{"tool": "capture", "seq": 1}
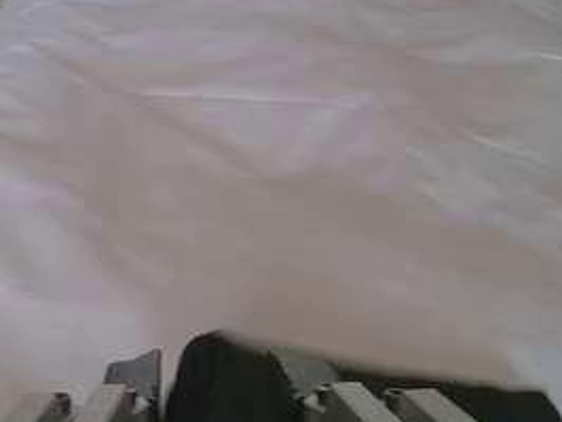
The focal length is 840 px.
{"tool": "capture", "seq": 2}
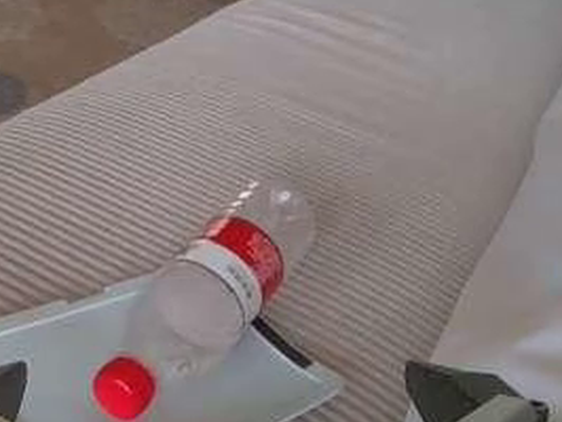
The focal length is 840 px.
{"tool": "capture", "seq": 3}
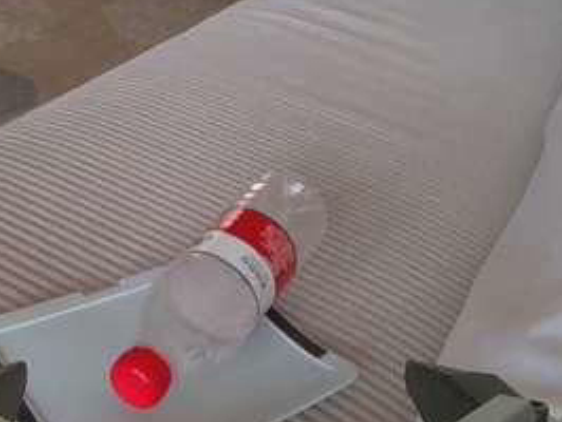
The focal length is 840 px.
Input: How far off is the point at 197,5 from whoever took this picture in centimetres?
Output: ~230.7 centimeters
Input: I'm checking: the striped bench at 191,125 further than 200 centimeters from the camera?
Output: no
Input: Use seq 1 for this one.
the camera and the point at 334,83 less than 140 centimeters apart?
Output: yes
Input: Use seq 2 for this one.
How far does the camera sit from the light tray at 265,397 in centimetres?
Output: ~49.7 centimeters
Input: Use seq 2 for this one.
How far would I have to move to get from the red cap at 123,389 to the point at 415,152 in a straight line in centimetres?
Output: ~46.1 centimeters
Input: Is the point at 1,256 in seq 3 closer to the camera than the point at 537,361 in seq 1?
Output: no
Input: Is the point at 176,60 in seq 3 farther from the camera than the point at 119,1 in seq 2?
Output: no
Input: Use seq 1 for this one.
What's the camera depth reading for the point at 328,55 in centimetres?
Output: ~72.1 centimeters
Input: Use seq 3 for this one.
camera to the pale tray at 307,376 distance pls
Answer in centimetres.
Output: ~51.3 centimeters
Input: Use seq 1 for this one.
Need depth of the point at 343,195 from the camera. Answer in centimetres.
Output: ~50.9 centimeters
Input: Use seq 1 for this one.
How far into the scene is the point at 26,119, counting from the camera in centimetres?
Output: ~50.9 centimeters
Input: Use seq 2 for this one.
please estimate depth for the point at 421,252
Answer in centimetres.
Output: ~67.8 centimeters
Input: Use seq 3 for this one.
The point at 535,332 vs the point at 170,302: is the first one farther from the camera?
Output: no
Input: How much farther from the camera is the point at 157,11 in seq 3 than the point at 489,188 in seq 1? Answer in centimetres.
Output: 163.4 centimeters
